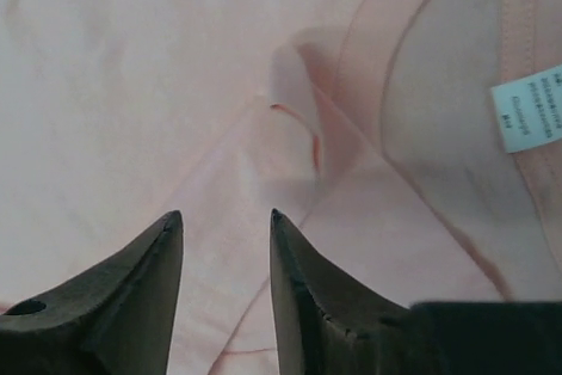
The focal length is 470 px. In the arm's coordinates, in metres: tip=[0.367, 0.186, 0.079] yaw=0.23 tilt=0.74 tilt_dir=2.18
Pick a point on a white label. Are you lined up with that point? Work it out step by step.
White label: pixel (555, 102)
Where the gripper would land if lowered straight down: (278, 180)
Error right in the picture ≈ 0.103 m
Error up in the picture ≈ 0.036 m
Picture right, in the arm's axes = (cos(yaw), sin(yaw)) = (cos(0.23), sin(0.23)) = (0.974, 0.228)
Picture up, in the arm's axes = (-sin(yaw), cos(yaw)) = (-0.228, 0.974)
Move = error right * picture right + error up * picture up = 0.103 * (0.974, 0.228) + 0.036 * (-0.228, 0.974) = (0.092, 0.059) m
New position = tip + move = (0.367, 0.186) + (0.092, 0.059) = (0.459, 0.245) m
Distance to move = sqrt(0.092^2 + 0.059^2) = 0.109 m
Lined up (within 0.02 m)? 0.109 >= 0.02, so no
